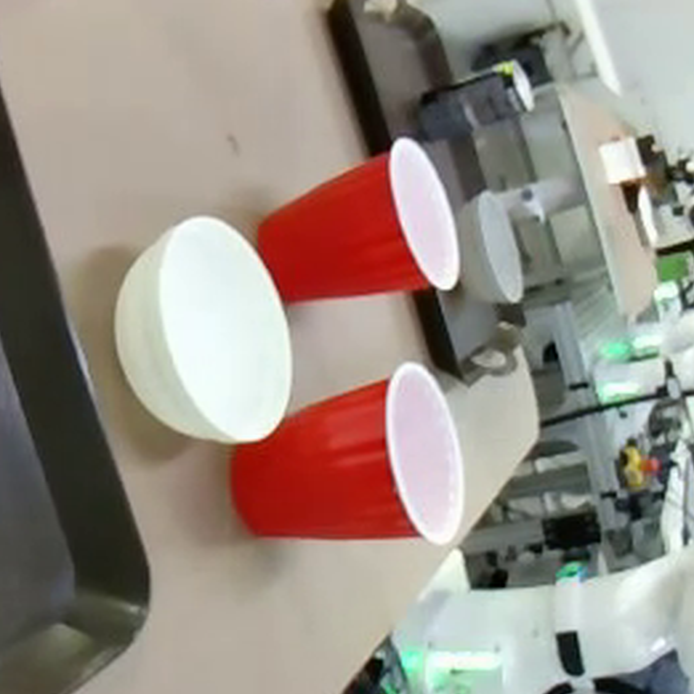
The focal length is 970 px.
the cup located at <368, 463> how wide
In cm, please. The cup located at <368, 463>: about 7.7 cm.
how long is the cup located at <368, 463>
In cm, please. Roughly 13.0 cm at its longest.
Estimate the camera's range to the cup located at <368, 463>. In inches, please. Roughly 18.8 in from the viewpoint.
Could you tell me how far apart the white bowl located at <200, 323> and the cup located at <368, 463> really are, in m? Straight line: 0.108 m.
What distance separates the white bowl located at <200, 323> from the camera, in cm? Close to 46.6 cm.
